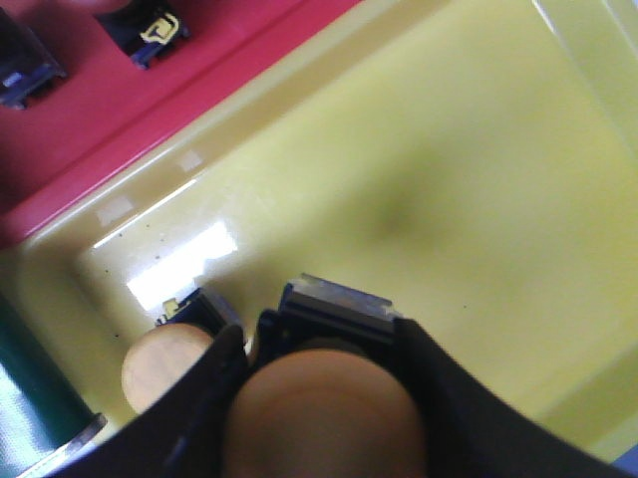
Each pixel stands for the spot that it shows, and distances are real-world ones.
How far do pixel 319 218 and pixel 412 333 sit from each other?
0.526 ft

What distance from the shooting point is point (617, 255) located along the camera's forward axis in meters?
0.274

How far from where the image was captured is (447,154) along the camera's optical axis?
265 mm

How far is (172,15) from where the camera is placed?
218 mm

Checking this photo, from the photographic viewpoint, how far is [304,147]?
0.261 meters

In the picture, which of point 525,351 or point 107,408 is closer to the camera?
point 107,408

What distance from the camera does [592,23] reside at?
0.265 metres

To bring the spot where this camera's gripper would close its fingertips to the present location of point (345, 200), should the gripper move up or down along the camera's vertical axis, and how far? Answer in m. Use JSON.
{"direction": "up", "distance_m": 0.046}

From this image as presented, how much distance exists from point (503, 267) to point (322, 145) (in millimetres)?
119

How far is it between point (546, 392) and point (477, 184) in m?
0.122

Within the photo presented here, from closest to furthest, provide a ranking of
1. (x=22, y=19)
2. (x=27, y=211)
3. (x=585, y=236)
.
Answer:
1. (x=27, y=211)
2. (x=22, y=19)
3. (x=585, y=236)

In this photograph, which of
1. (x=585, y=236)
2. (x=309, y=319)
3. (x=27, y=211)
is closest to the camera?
(x=309, y=319)

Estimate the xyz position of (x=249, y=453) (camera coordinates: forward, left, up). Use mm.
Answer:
(82, 11, -38)

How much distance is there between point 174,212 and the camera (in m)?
0.257

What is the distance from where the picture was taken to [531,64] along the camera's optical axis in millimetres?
267

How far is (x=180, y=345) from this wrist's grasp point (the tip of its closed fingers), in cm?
8.7

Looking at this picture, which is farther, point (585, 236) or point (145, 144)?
point (585, 236)

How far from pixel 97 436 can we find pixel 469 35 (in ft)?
0.882

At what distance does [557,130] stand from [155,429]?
263 millimetres

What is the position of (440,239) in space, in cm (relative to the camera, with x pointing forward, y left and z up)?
(26.7, -6.7, -0.7)

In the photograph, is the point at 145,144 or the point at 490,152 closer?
the point at 145,144

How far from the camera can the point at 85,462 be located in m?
0.065

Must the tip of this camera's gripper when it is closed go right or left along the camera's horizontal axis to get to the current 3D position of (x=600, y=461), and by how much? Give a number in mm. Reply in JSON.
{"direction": "right", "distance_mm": 33}

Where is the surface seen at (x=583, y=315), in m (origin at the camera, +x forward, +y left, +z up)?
(0.274, -0.148, -0.049)

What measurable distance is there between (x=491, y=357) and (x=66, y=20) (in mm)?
285

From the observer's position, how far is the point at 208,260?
25.9 centimetres

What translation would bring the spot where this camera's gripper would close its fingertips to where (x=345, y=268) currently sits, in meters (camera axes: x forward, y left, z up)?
(0.148, -0.013, 0.010)
